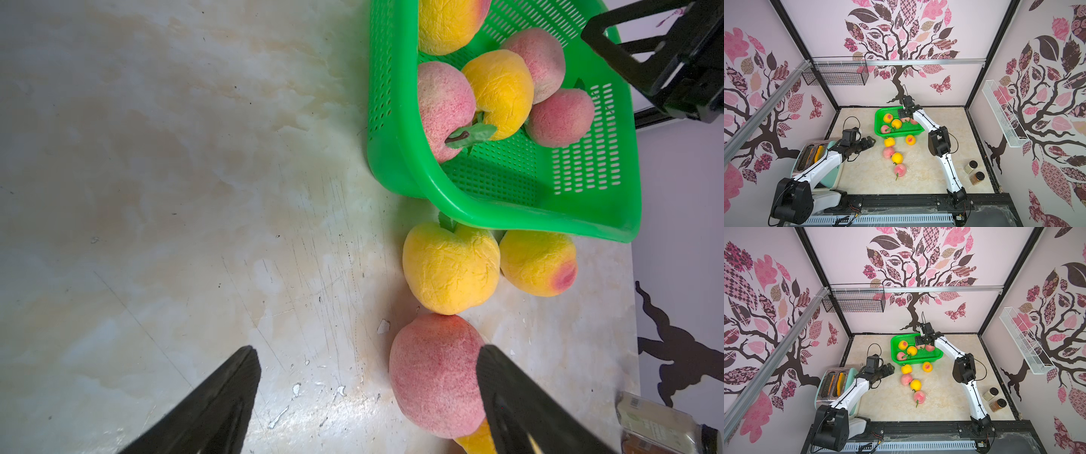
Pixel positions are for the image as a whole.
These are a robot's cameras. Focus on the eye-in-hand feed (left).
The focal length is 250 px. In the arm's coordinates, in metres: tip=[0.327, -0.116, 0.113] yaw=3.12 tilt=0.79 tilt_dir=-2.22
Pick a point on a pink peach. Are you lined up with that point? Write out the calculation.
Pink peach: at (435, 372)
Going straight down, the gripper lands at: (292, 314)
Error right in the image ≈ 0.081 m
Error up in the image ≈ -0.034 m
Image right, in the arm's axes = (cos(yaw), sin(yaw)) = (cos(3.12), sin(3.12)) = (-1.000, 0.022)
Image up, in the arm's axes = (-sin(yaw), cos(yaw)) = (-0.022, -1.000)
Move = error right · image right + error up · image up = 0.081 · (-1.000, 0.022) + (-0.034) · (-0.022, -1.000) = (-0.080, 0.036) m
Target = tip + move = (0.327, -0.116) + (-0.080, 0.036) = (0.247, -0.080) m
Length of the move = √((-0.080)² + 0.036²) = 0.088 m
Lined up (within 0.02 m)? 0.088 ≥ 0.02, so no
